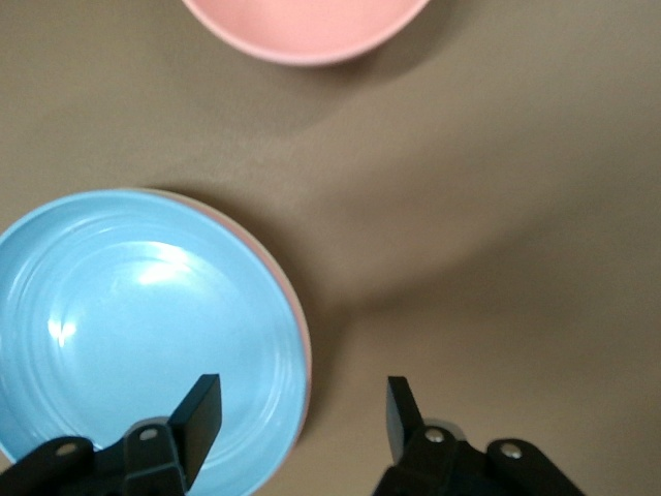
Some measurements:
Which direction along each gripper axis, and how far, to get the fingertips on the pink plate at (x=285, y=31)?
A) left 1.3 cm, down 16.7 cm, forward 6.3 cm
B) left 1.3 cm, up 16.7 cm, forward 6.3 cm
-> B)
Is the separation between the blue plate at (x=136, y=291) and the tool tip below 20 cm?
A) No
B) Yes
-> B)
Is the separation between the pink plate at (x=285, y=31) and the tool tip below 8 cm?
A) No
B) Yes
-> A)
